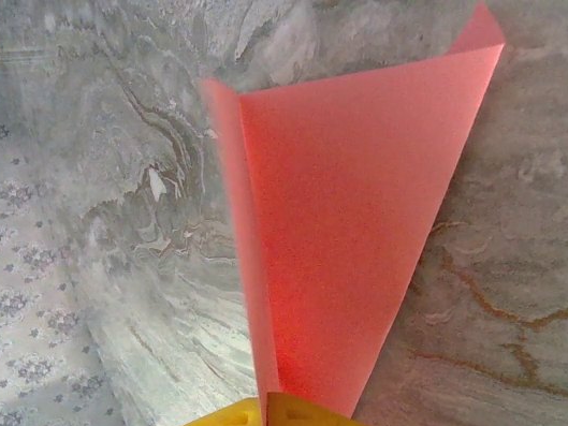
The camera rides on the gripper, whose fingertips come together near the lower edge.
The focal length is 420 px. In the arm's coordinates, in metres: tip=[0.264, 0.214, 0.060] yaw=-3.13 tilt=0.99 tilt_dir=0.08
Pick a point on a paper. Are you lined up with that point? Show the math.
Paper: pixel (347, 215)
Spot straight below the gripper: (402, 340)
Offset right in the picture ≈ -0.017 m
Offset up in the picture ≈ 0.034 m
Picture right, in the arm's axes = (cos(yaw), sin(yaw)) = (cos(-3.13), sin(-3.13)) = (-1.000, -0.012)
Picture up, in the arm's axes = (-sin(yaw), cos(yaw)) = (0.012, -1.000)
Move = offset right * picture right + offset up * picture up = -0.017 * (-1.000, -0.012) + 0.034 * (0.012, -1.000) = (0.017, -0.034) m
Goal = tip + move = (0.264, 0.214) + (0.017, -0.034) = (0.281, 0.180) m
Distance to move = sqrt(0.017^2 + (-0.034)^2) = 0.038 m
Lined up (within 0.02 m)? 0.038 >= 0.02, so no
